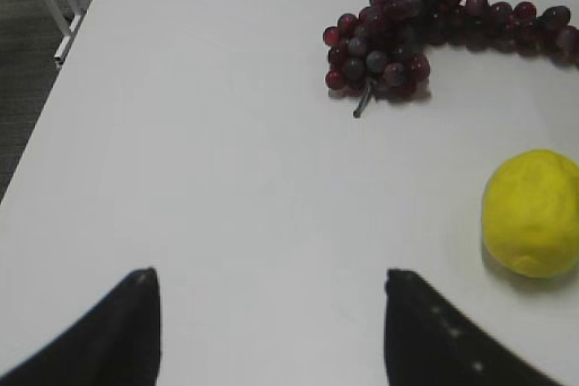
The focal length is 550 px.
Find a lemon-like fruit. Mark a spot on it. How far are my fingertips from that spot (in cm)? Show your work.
Where the fingertips would meet: pixel (271, 312), depth ~ 12.0 cm
Lemon-like fruit: pixel (535, 213), depth ~ 31.0 cm
Ahead = object depth - fingertip depth = 31.0 - 12.0 = 19.0 cm
Right of the fingertips ~ 15.0 cm
Down from the fingertips ~ -0.4 cm
Straight-line distance = sqrt(ahead**2 + right**2 + down**2) = sqrt(19.0**2 + 15.0**2 + (-0.4)**2) = 24.2 cm
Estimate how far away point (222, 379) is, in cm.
33.0
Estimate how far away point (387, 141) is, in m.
0.43
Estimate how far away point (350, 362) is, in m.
0.33
